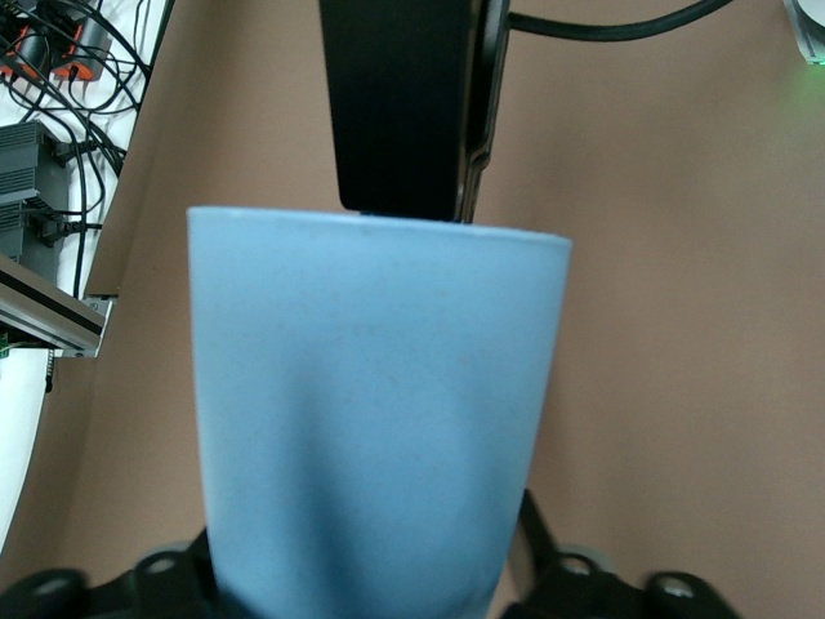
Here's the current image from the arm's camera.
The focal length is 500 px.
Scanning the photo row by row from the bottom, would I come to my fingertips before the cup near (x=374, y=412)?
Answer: Yes.
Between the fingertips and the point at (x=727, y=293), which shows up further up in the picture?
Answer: In the picture, the point at (x=727, y=293) appears further up.
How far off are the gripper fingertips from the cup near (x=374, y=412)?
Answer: My estimate: 84 mm.
